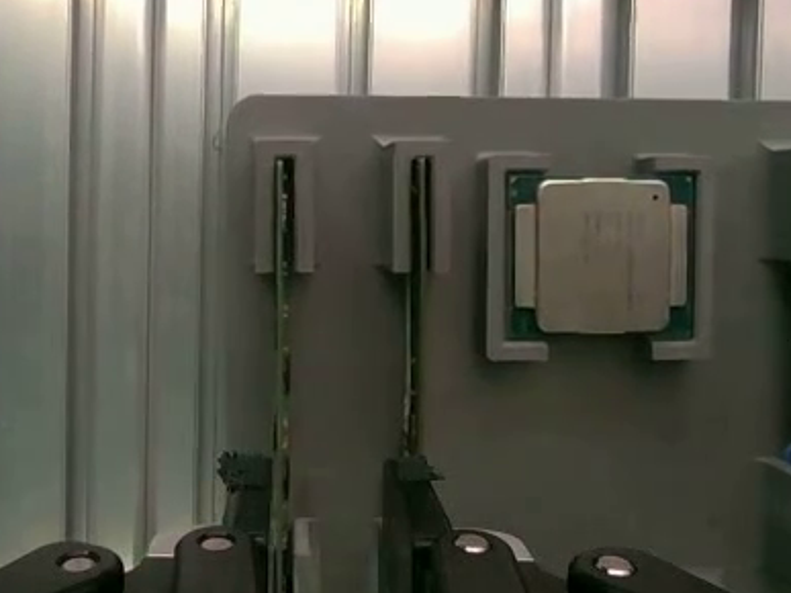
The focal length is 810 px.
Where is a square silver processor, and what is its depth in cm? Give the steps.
Pixel: (608, 258)
Edges: (608, 180), (608, 334)
Apparent size = 334 - 180 = 154 px
Physical size ≈ 4.3 cm
Depth = focal length * physical size / apparent size = 810 * 4.3 / 154 = 22.6 cm
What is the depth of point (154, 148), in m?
0.242
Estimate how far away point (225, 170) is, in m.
0.237
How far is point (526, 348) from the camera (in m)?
0.225
